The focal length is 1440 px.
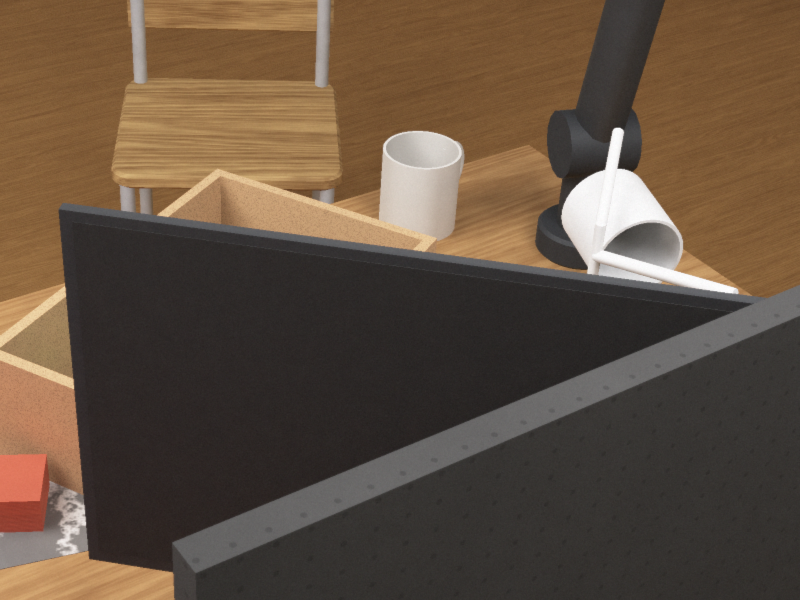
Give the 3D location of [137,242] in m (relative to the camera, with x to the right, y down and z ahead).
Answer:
(-0.171, -0.037, 0.936)

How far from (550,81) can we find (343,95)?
620 millimetres

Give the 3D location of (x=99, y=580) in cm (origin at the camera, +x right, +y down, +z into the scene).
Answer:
(-25.0, 23.4, 119.9)

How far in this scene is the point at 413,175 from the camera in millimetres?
1610

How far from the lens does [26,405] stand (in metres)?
1.254

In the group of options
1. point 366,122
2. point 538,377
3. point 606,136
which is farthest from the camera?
point 366,122

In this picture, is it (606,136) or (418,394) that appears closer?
(418,394)

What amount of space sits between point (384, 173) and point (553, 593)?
0.952 meters

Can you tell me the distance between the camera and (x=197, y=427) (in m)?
1.017

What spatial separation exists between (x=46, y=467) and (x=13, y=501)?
57mm

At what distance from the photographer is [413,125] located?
3915 millimetres

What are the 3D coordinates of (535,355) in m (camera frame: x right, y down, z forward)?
(0.088, 0.036, 0.937)

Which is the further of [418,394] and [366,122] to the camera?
[366,122]

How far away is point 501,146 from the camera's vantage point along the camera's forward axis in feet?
12.621

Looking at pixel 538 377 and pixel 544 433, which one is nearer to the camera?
pixel 544 433

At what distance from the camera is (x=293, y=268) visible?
928mm

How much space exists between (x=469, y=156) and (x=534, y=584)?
311.3 cm

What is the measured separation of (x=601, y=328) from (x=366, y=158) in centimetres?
286.6

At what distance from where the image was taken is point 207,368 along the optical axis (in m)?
0.986

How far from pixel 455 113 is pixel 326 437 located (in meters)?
3.054

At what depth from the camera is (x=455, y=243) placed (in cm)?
166.4

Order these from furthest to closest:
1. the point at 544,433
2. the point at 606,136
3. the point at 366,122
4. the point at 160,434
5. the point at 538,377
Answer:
the point at 366,122
the point at 606,136
the point at 160,434
the point at 538,377
the point at 544,433

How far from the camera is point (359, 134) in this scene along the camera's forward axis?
151.75 inches
